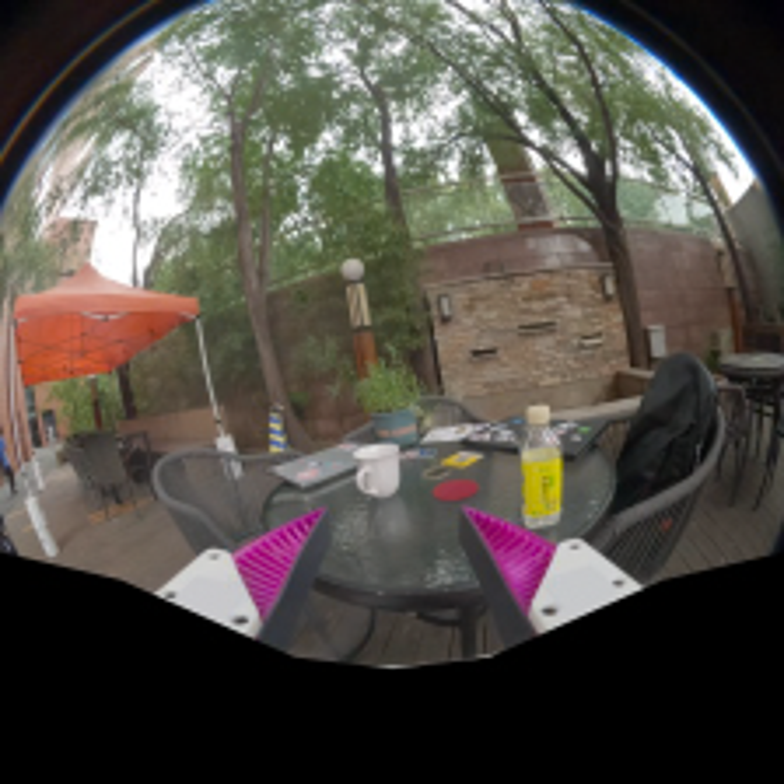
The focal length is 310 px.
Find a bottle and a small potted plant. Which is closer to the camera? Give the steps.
Bottle: pixel (540, 453), depth ≈ 37.1 cm
Small potted plant: pixel (390, 393), depth ≈ 92.5 cm
Depths: 37.1 < 92.5
Closer to the camera: bottle
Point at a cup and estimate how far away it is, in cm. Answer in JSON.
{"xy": [379, 463], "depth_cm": 54.7}
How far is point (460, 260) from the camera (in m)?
3.263
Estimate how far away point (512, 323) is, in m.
3.313
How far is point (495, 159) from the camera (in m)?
2.938
